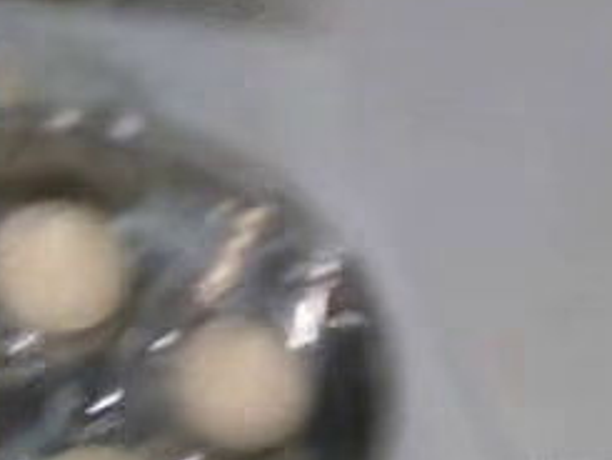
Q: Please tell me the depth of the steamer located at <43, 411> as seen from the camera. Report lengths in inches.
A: 16.9
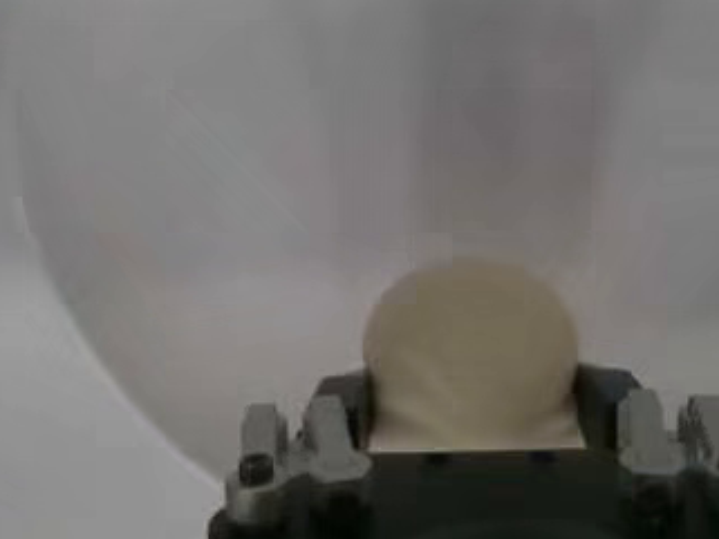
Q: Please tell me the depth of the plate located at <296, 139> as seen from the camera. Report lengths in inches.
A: 10.8
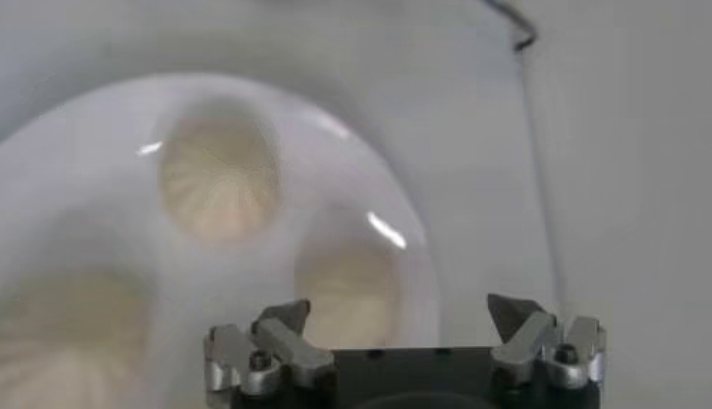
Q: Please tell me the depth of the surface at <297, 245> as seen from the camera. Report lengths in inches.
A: 14.1
